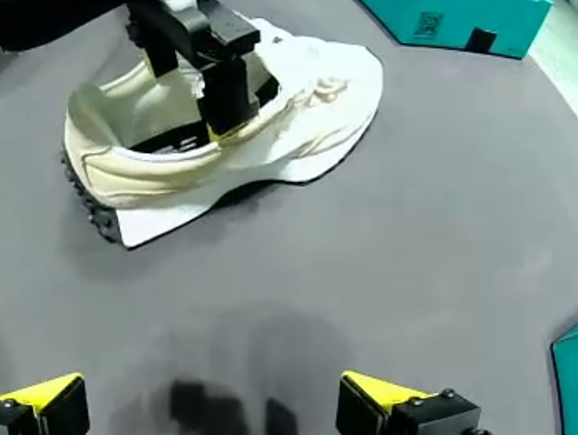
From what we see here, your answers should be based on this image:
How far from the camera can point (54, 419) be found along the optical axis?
0.07 meters

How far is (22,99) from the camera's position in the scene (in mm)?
320

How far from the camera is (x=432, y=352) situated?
24.7cm

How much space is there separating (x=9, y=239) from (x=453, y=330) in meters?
0.39

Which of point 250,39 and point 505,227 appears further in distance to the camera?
point 505,227

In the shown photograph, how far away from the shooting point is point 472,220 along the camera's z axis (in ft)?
1.01

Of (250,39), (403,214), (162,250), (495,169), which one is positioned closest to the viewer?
(250,39)

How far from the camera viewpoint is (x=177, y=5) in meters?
0.12

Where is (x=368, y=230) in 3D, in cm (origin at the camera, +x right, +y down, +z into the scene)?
(6.6, 1.0, 28.7)

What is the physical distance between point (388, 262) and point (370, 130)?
0.14 metres

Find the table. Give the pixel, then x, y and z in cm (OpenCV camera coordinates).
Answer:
(472, 204), at (18.4, -1.7, 31.8)

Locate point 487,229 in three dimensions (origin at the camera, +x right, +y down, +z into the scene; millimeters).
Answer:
(196, 6, 308)

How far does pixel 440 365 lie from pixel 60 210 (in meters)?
0.34

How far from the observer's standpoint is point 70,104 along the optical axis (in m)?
0.19

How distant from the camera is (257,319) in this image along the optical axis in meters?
0.24

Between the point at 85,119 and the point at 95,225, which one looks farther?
the point at 95,225

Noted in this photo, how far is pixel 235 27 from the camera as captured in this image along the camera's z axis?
127 mm

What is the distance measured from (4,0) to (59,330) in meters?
0.23
